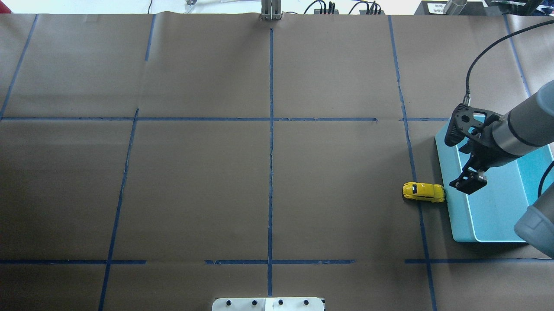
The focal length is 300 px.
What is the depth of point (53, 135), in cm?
86.8
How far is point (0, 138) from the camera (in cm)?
86.0
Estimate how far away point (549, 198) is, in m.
0.445
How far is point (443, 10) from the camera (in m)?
1.088
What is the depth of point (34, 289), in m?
0.726
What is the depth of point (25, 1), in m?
1.186
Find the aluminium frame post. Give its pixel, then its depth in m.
(270, 9), 0.990 m
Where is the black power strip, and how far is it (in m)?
(376, 9), 1.128 m
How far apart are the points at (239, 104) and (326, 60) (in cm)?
31.8
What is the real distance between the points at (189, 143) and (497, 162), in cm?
72.7
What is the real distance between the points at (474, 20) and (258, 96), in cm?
79.3
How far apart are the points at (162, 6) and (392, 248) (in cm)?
118.7
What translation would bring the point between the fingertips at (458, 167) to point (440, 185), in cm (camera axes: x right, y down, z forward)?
2.1, 5.3, 11.6
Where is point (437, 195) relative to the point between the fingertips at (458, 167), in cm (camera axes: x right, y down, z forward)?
0.8, 7.6, 10.5
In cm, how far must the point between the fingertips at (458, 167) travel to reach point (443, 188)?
13.7
